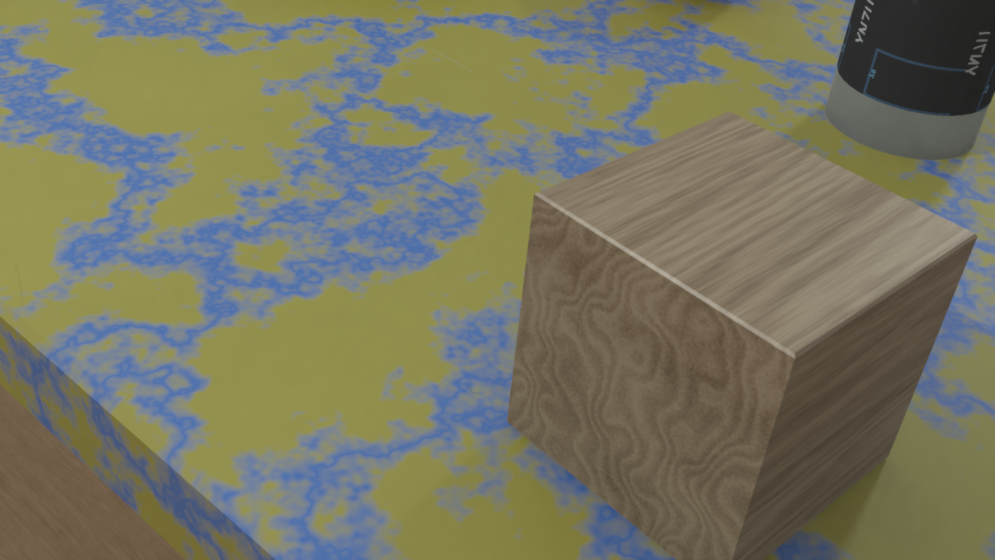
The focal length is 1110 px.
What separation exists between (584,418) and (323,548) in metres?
0.053

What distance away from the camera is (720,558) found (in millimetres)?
192

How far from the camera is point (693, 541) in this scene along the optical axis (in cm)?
19.6

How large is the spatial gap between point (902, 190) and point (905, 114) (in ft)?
0.083

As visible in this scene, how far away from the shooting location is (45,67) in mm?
337

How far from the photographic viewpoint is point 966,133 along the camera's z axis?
0.335m

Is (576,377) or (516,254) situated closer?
(576,377)

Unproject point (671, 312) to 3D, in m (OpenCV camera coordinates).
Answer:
(0.028, 0.005, 0.180)

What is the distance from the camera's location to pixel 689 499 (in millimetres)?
193

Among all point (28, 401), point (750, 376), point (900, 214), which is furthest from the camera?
point (28, 401)

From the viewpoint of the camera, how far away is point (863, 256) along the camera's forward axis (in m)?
0.187

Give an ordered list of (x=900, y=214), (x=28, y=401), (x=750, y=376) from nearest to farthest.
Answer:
(x=750, y=376) < (x=900, y=214) < (x=28, y=401)

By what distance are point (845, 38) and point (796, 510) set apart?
7.49 inches

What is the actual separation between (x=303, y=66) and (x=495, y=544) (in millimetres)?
200

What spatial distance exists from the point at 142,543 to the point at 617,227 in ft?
4.204

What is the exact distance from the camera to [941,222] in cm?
19.8

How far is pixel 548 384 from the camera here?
8.35 inches

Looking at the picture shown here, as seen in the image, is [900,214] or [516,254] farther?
[516,254]

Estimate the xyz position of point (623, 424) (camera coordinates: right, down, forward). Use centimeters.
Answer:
(2.3, 2.6, 19.9)

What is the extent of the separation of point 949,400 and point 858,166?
10.3 cm

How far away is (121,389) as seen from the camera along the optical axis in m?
0.226

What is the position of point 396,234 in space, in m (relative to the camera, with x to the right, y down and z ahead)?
(-0.026, -0.011, 0.280)
